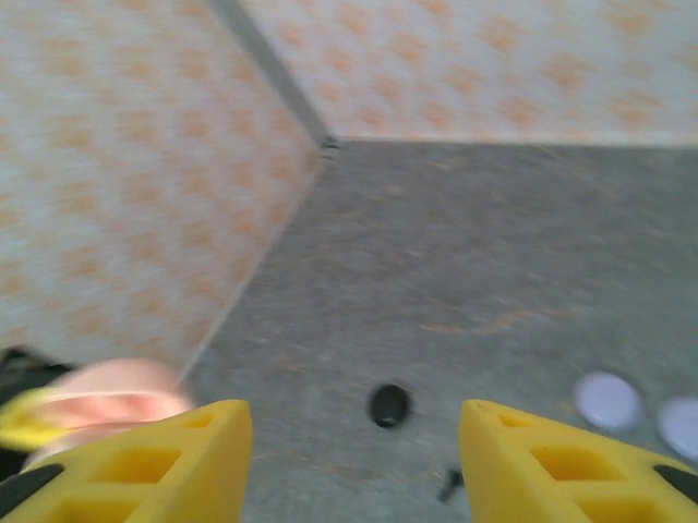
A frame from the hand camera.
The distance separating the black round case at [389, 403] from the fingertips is 41.4 centimeters.
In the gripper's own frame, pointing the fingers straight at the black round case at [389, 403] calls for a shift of 4.1 centimeters to the right and 28.8 centimeters down.
